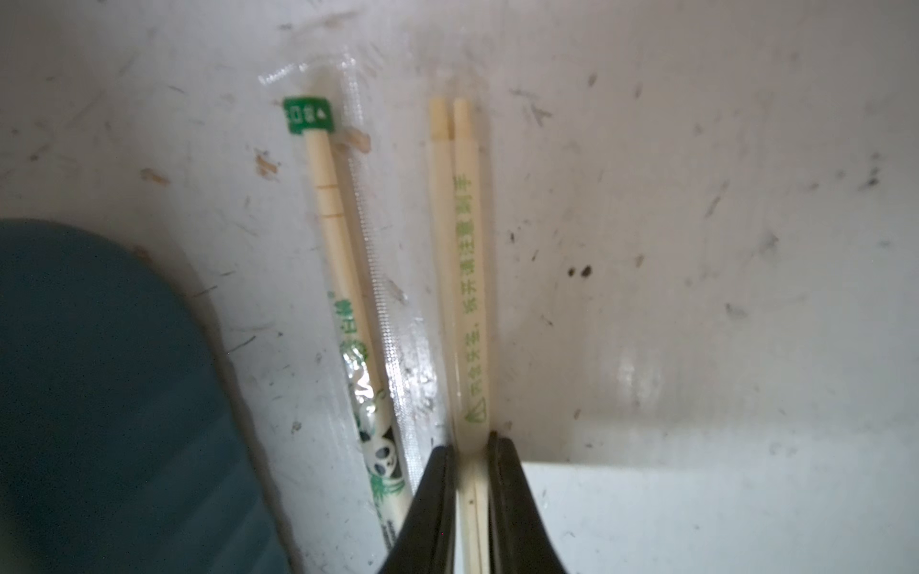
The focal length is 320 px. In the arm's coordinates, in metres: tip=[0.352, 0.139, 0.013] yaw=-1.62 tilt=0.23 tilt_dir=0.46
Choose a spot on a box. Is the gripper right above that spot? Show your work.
Box: at (99, 397)
Where the gripper would land: (467, 465)
Gap right in the image: about -0.075 m
Gap up in the image: about 0.034 m
Image right, in the arm's axes = (cos(yaw), sin(yaw)) = (cos(-1.62), sin(-1.62)) = (-0.049, -0.999)
Image up, in the arm's axes = (-sin(yaw), cos(yaw)) = (0.999, -0.049)
Move = gap right * image right + gap up * image up = -0.075 * (-0.049, -0.999) + 0.034 * (0.999, -0.049) = (0.038, 0.073) m
New position = tip + move = (0.352, 0.139) + (0.038, 0.073) = (0.390, 0.212) m
Length of the move = sqrt(0.038^2 + 0.073^2) = 0.082 m
Lined up (within 0.02 m)? 0.082 >= 0.02, so no
